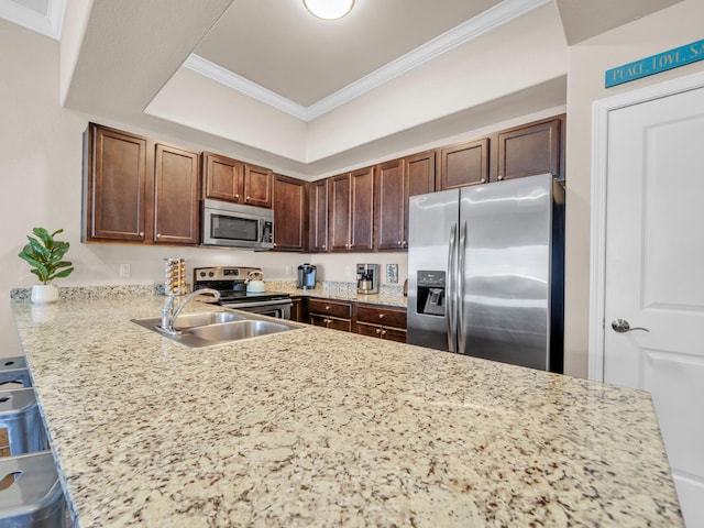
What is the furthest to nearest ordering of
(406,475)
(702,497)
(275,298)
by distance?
(275,298) > (702,497) > (406,475)

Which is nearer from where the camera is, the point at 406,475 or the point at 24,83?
the point at 406,475

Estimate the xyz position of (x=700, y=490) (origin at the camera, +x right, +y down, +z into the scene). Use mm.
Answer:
(1591, 1033, 1486)

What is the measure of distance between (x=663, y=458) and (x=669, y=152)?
1.72m

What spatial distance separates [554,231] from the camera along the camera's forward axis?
6.29ft

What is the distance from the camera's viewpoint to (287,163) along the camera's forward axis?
3.93 meters

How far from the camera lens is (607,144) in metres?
1.72

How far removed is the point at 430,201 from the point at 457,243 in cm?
39

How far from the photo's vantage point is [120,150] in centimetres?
258

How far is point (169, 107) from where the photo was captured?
9.31 feet

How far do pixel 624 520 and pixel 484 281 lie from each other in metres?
1.77

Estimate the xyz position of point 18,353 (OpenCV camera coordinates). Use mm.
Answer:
(-2490, 669, 2426)

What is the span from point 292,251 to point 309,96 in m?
1.75

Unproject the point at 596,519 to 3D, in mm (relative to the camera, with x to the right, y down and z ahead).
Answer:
(282, 295, 375)

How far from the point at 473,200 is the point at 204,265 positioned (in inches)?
107

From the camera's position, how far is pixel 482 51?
2.48 meters

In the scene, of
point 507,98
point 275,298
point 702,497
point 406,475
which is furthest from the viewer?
point 275,298

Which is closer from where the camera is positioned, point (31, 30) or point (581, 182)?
point (581, 182)

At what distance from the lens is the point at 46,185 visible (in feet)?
8.28

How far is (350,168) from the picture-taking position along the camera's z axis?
159 inches

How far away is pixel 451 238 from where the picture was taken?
2.21m

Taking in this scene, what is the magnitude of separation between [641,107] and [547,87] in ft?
2.38
